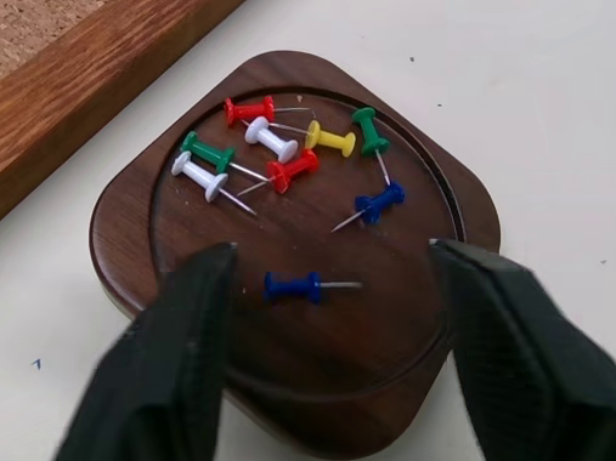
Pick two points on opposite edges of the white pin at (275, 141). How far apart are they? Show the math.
Real span ≈ 1.4 cm
Edge pixels: (250, 126), (294, 153)
Apparent span = sqrt((294 - 250)^2 + (153 - 126)^2) = 52 px
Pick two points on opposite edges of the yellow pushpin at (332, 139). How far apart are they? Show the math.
Real span ≈ 1.4 cm
Edge pixels: (308, 133), (354, 145)
Apparent span = sqrt((354 - 308)^2 + (145 - 133)^2) = 48 px
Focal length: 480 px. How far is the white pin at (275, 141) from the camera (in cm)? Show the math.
Distance = focal length * real span / apparent span = 480 * 1.4 / 52 = 12.9 cm
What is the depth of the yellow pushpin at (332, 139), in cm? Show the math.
Distance = focal length * real span / apparent span = 480 * 1.4 / 48 = 14.0 cm
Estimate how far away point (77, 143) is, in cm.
12.5
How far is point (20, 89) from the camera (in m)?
0.11
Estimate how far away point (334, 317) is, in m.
0.12
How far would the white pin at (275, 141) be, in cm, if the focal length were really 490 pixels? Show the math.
Distance = focal length * real span / apparent span = 490 * 1.4 / 52 = 13.2 cm
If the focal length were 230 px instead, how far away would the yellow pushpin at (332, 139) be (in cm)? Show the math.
Distance = focal length * real span / apparent span = 230 * 1.4 / 48 = 6.7 cm
